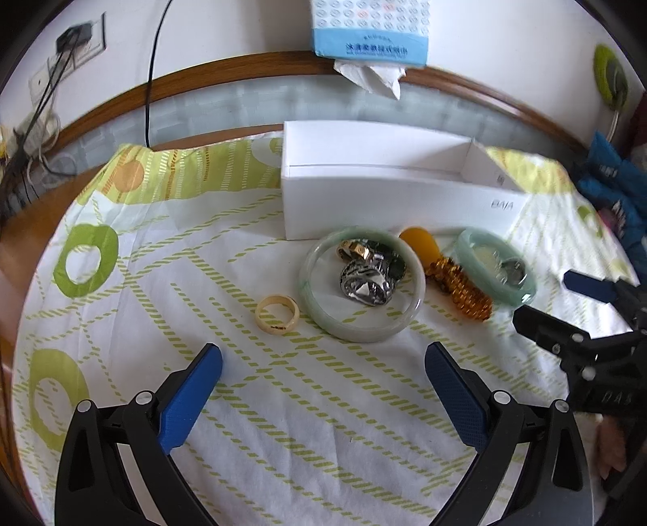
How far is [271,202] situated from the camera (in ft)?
0.580

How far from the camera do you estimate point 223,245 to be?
0.151 m

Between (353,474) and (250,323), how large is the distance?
0.294 ft

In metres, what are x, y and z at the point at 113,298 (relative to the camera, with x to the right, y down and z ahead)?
(-0.138, 0.015, 0.119)

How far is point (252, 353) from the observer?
114 mm

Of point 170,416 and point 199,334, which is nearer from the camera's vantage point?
point 170,416

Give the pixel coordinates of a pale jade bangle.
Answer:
(362, 283)

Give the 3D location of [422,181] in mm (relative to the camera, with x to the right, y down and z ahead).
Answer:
(57, -54, 129)

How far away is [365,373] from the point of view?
0.363 ft

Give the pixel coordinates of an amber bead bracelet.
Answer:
(459, 283)

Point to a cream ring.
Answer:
(277, 314)

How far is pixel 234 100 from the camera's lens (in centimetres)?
30.8

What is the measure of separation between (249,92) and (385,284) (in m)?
0.371

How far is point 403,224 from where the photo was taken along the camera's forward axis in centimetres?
15.7

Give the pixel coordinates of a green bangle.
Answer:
(496,270)

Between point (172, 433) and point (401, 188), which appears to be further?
point (401, 188)

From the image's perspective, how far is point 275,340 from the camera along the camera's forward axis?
0.119 metres

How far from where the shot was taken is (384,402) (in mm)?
102

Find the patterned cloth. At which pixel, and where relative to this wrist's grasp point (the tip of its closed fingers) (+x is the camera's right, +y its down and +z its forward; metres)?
(170,259), offset (-0.101, -0.045, 0.011)

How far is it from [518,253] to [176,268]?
24.5cm

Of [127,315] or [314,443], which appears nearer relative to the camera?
[314,443]

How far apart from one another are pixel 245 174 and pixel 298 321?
14.2cm
